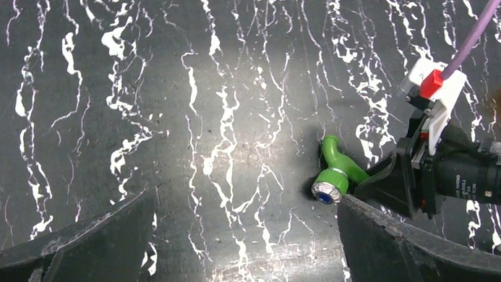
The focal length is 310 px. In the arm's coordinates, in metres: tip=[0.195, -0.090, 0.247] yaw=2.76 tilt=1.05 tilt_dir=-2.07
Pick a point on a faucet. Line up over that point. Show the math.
Faucet: pixel (338, 172)
Where the gripper would land: (206, 204)
Error right in the image ≈ 0.158 m
Error up in the image ≈ 0.040 m
Image right, in the arm's axes = (cos(yaw), sin(yaw)) = (cos(2.76), sin(2.76)) = (-0.928, 0.372)
Image up, in the arm's axes = (-sin(yaw), cos(yaw)) = (-0.372, -0.928)
Move = error right × image right + error up × image up = 0.158 × (-0.928, 0.372) + 0.040 × (-0.372, -0.928) = (-0.162, 0.022) m
New position = tip + move = (0.195, -0.090) + (-0.162, 0.022) = (0.033, -0.068) m
Distance to move = √((-0.162)² + 0.022²) = 0.163 m
Lined up already (within 0.02 m)? 0.163 ≥ 0.02, so no
